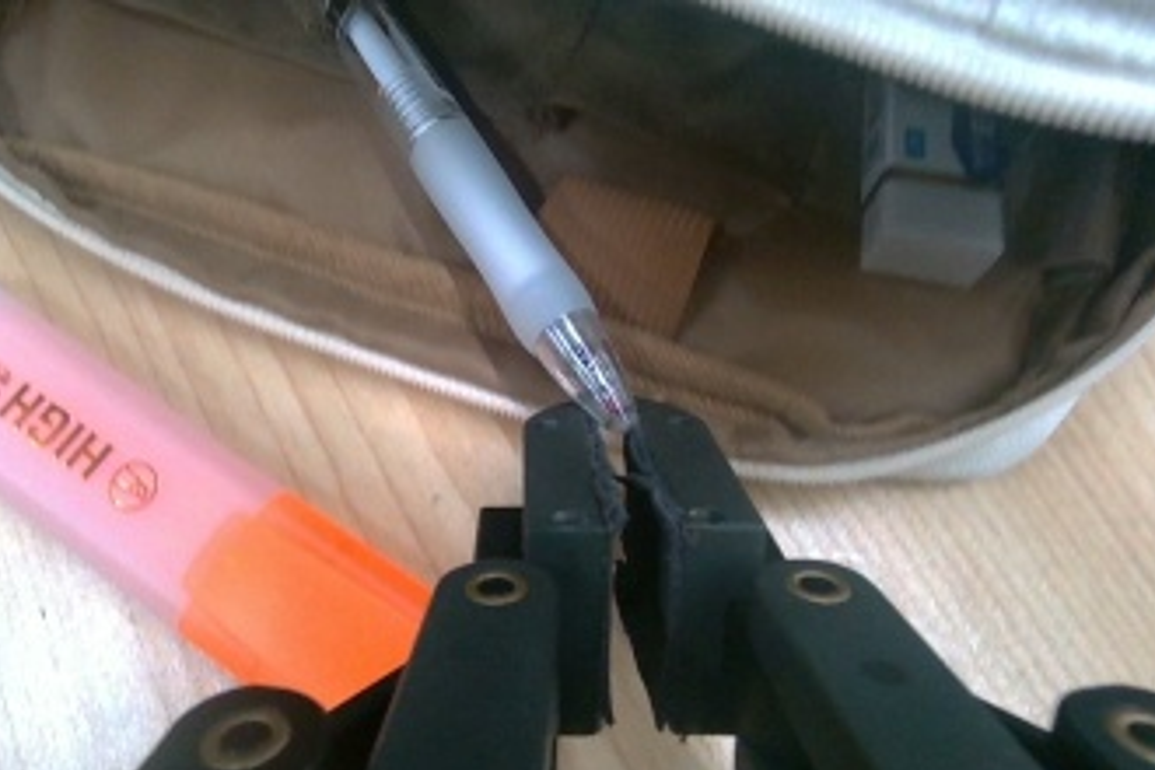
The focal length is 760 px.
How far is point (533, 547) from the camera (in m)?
0.072
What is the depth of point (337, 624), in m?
0.099
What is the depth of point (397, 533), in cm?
11.7
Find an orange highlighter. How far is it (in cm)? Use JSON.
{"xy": [64, 463], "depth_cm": 10.9}
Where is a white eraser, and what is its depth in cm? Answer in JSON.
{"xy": [929, 194], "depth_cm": 11.1}
